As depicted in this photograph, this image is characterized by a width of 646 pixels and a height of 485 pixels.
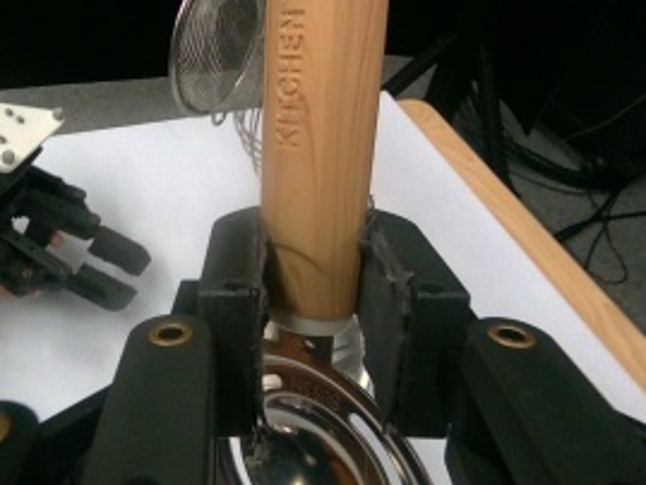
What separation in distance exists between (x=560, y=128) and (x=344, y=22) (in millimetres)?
1746

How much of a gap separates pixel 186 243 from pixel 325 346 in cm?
33.9

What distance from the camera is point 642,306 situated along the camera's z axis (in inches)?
53.66

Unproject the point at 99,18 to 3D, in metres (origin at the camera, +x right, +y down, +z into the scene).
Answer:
(-0.533, -0.538, 1.176)

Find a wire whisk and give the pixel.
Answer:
(219, 34)

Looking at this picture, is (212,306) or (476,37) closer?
(212,306)

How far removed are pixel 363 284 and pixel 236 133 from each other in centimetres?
44.7

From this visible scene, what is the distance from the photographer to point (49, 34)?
3.774ft

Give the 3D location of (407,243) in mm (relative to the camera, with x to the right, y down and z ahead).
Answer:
(14, 0, 93)

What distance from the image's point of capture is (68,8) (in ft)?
3.692

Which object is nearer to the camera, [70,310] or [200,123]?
[70,310]

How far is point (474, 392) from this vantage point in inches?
2.80

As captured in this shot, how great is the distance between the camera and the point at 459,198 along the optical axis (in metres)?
0.521

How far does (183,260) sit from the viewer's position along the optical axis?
411mm

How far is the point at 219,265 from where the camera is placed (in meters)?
0.083

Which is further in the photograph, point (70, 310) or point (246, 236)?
point (70, 310)

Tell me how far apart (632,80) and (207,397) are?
1648 mm

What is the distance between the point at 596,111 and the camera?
1.542 meters
